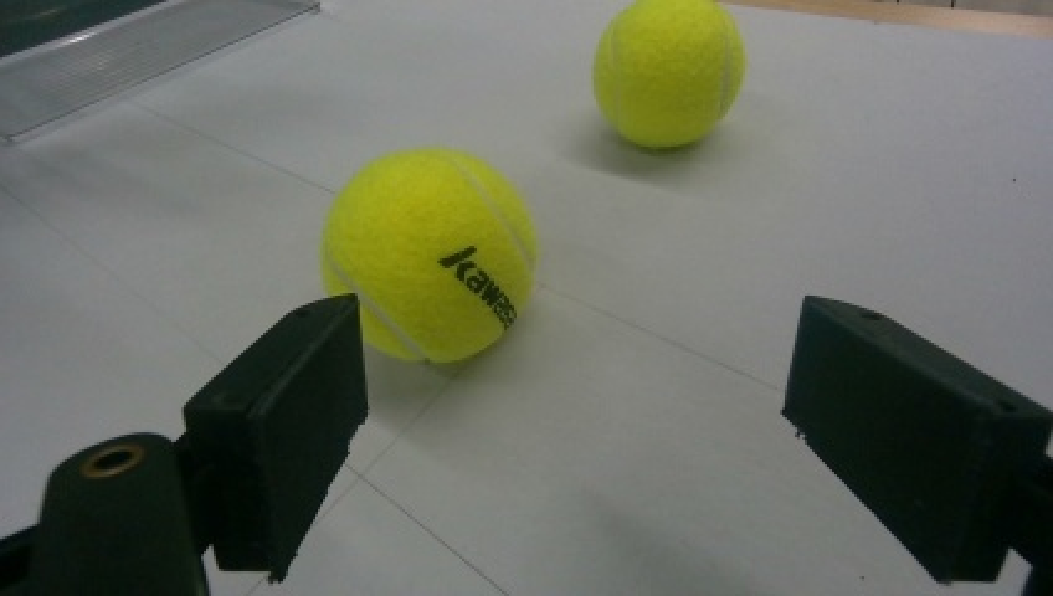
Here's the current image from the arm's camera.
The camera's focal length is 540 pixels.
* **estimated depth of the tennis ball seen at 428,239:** 14.2 centimeters.
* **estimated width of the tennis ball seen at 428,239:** 6.1 centimeters.
